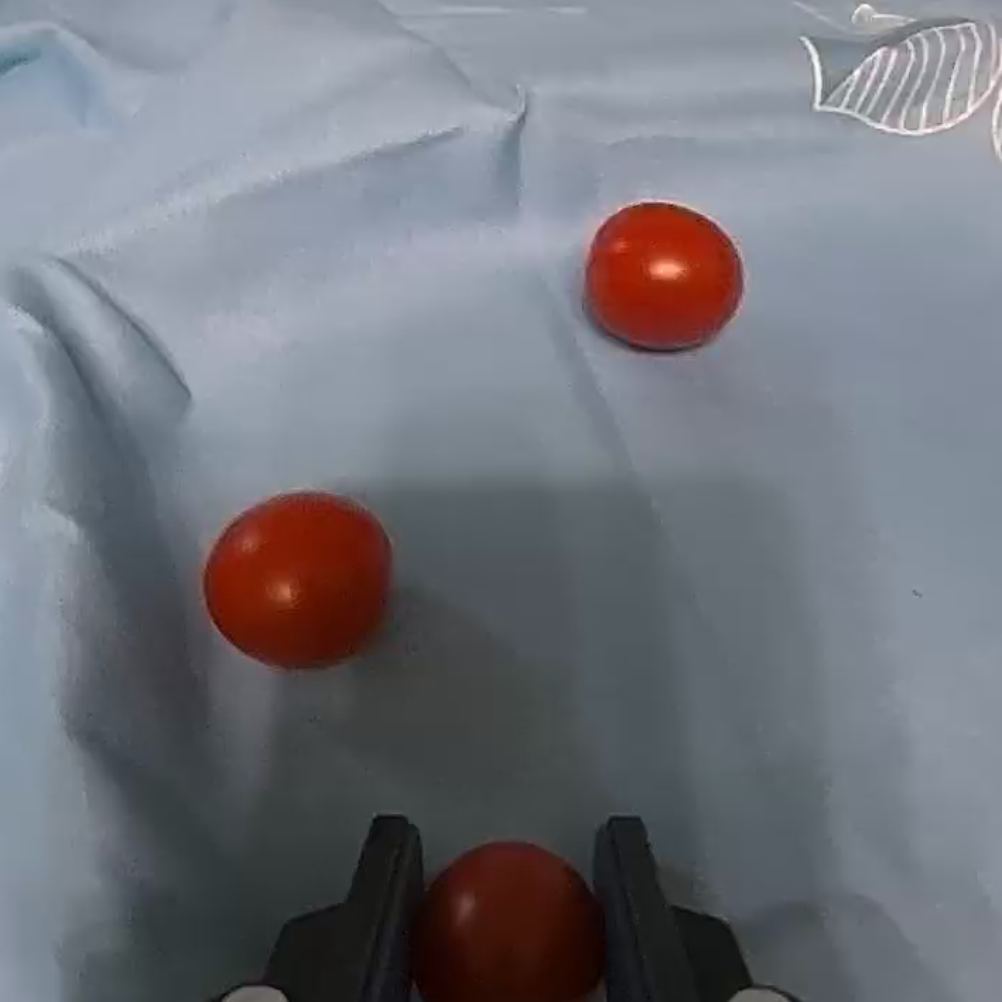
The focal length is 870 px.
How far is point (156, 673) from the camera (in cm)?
12.1
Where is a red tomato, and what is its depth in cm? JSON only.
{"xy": [300, 568], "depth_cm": 12.5}
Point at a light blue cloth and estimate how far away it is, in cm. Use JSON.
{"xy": [127, 231], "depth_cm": 15.4}
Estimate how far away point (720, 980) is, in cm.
8.7
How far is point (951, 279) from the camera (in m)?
0.183
